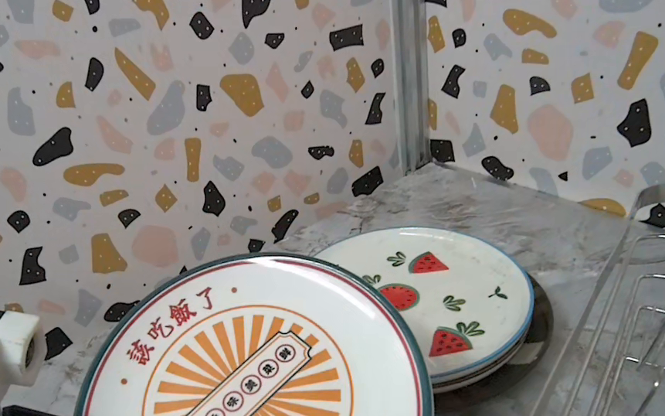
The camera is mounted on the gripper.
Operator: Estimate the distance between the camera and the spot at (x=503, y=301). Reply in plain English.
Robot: The spot at (x=503, y=301) lies at roughly 45 centimeters from the camera.
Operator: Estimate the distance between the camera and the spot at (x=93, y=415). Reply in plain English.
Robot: The spot at (x=93, y=415) lies at roughly 25 centimeters from the camera.
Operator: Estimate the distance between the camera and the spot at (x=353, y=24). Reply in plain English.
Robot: The spot at (x=353, y=24) lies at roughly 74 centimeters from the camera.
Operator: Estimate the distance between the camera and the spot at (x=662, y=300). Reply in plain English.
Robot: The spot at (x=662, y=300) lies at roughly 48 centimeters from the camera.
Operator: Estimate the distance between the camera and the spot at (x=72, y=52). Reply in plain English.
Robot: The spot at (x=72, y=52) lies at roughly 54 centimeters from the camera.
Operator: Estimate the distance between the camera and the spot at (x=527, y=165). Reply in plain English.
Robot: The spot at (x=527, y=165) lies at roughly 71 centimeters from the camera.
